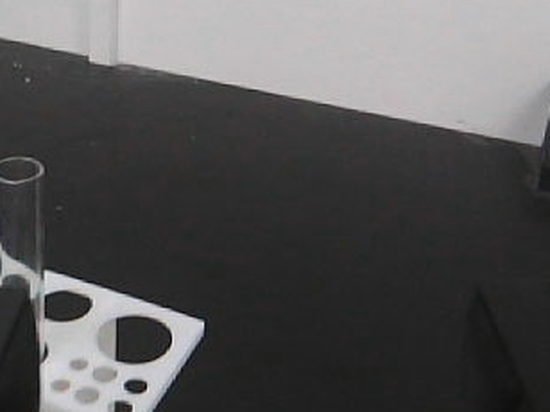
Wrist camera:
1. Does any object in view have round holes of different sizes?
Yes, the white rack at the lower left has both large and small round holes.
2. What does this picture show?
A clear glass tube stands at the left by a white rack with round holes, on a black surface in front of a white wall.
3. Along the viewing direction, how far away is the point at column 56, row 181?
The point at column 56, row 181 sits about 670 millimetres away.
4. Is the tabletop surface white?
No, it's black.
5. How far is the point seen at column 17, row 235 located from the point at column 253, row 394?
They're about 211 millimetres apart.
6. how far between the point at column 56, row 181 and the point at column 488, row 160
approx 362 millimetres
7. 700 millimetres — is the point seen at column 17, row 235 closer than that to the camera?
yes
